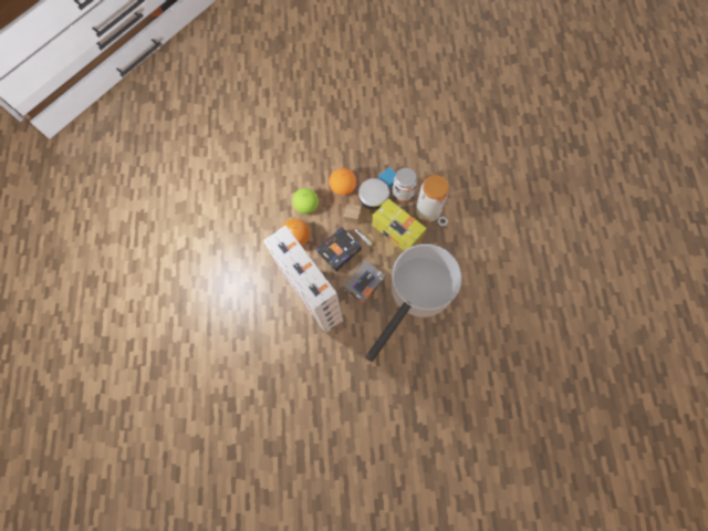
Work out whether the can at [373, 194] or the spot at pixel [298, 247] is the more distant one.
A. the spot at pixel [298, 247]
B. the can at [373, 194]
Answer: B
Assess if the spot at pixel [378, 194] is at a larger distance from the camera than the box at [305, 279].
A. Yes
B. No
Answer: A
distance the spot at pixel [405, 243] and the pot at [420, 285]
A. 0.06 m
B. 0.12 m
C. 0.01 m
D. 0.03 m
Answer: B
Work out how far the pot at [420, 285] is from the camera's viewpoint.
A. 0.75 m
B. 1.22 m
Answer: B
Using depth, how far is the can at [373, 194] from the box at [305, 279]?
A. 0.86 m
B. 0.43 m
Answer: B
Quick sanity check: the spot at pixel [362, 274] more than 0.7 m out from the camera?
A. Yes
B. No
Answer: A
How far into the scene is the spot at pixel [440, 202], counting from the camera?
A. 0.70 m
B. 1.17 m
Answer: B
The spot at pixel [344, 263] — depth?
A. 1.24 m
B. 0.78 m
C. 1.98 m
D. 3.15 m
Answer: A
